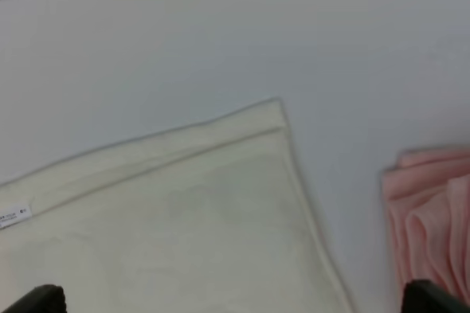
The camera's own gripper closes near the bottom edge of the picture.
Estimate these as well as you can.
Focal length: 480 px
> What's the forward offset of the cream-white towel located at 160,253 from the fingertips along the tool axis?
17.5 cm
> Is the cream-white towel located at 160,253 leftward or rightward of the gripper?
Left
